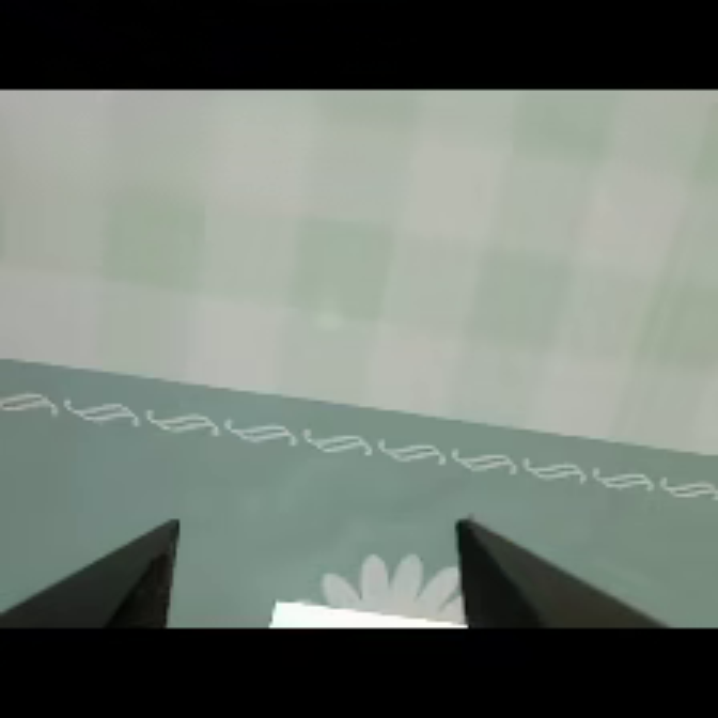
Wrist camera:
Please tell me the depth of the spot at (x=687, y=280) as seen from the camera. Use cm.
Estimated at 35.0 cm.
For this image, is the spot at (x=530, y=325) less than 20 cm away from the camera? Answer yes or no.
No.
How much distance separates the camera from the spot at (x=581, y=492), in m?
Looks like 0.374 m.
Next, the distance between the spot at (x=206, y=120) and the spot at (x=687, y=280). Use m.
The distance is about 0.234 m.
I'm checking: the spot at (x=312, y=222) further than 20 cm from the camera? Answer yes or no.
Yes.
